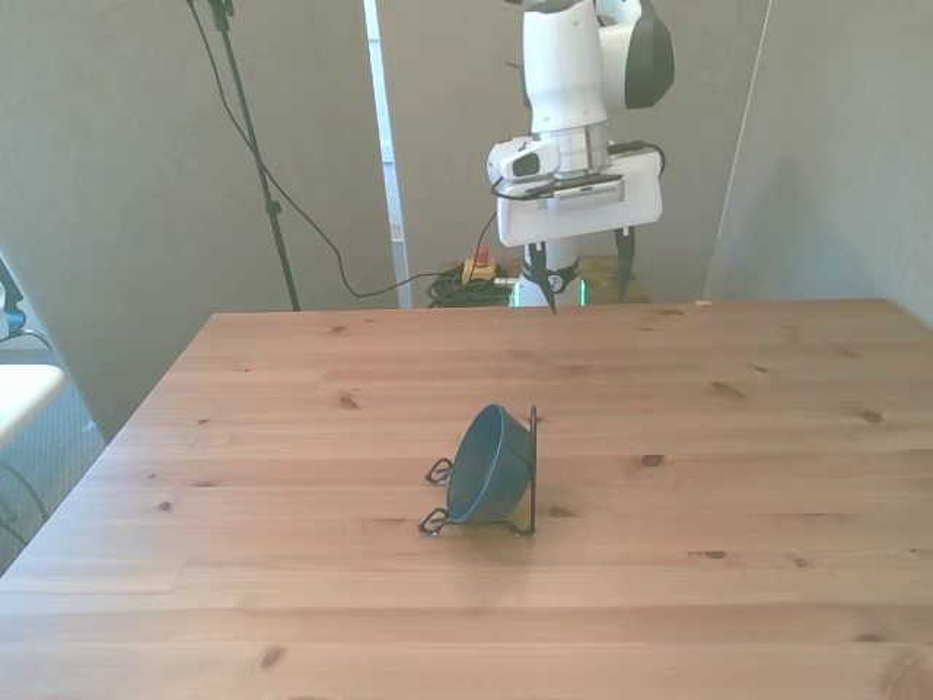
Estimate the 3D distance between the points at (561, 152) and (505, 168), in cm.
6.6
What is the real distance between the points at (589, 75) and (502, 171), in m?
0.135
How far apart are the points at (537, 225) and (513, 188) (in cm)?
5.4
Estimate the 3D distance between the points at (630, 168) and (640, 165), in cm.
1.2
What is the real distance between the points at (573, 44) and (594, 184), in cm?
15.0
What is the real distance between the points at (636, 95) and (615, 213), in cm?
14.1
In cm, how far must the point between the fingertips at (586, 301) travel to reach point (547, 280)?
6.4
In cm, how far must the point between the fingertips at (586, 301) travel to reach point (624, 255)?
7.5
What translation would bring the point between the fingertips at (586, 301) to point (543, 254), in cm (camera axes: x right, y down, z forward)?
-6.2, -5.5, -3.6
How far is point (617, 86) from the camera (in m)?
0.674
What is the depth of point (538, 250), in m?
0.709
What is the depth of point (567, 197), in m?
0.679
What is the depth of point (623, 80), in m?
0.669
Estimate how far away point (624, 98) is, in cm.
68.6
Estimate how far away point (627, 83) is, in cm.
67.0
